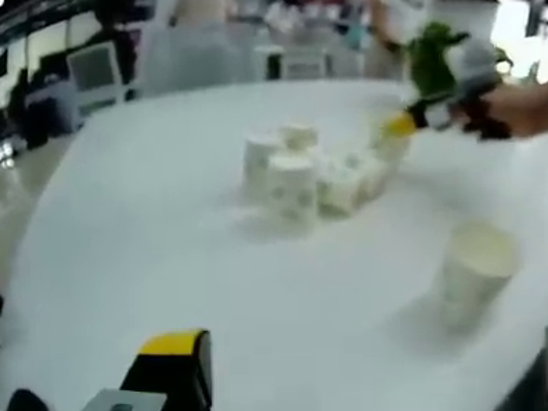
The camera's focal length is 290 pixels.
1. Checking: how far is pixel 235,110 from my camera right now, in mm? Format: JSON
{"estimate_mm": 800}
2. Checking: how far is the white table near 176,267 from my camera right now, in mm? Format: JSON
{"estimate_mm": 308}
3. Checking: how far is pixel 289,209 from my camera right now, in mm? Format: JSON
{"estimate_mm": 325}
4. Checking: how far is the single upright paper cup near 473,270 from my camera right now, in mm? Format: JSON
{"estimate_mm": 166}
